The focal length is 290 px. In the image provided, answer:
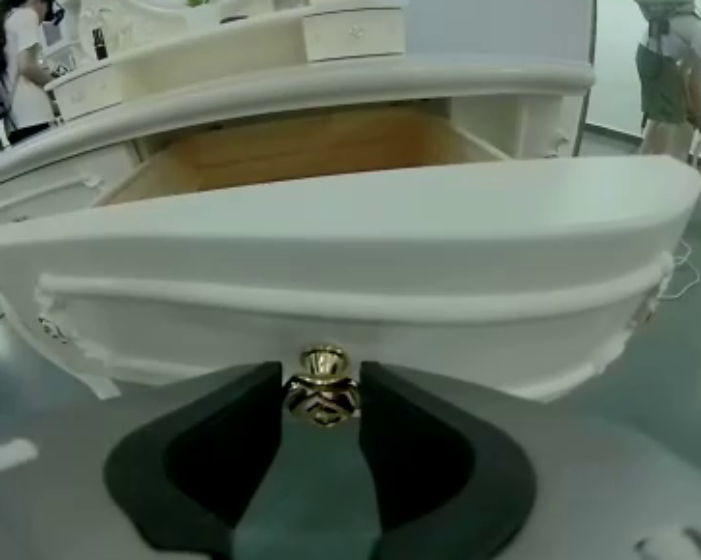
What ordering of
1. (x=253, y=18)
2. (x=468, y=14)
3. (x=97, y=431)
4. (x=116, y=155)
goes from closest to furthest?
(x=97, y=431) < (x=116, y=155) < (x=253, y=18) < (x=468, y=14)

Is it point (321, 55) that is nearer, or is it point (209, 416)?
point (209, 416)

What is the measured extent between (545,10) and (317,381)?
78.3 centimetres

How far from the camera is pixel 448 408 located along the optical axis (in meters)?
0.08

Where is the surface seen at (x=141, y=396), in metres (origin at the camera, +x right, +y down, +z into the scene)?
(-0.057, 0.036, 0.070)

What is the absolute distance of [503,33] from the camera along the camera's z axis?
45.6 centimetres

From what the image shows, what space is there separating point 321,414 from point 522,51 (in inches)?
29.59

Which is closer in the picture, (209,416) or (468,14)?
(209,416)

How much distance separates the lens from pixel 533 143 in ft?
0.86

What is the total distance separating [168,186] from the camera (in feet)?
0.81

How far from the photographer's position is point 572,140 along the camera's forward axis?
0.869ft

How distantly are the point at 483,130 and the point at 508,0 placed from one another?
0.49m

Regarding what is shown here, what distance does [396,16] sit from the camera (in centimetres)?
35.8

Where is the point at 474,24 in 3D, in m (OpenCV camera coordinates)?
(0.283, -0.525, 0.456)

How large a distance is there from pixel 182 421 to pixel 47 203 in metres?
0.40

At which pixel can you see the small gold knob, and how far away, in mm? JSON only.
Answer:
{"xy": [325, 389], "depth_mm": 109}

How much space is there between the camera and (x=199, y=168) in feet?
0.86

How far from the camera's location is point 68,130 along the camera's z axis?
0.20 metres
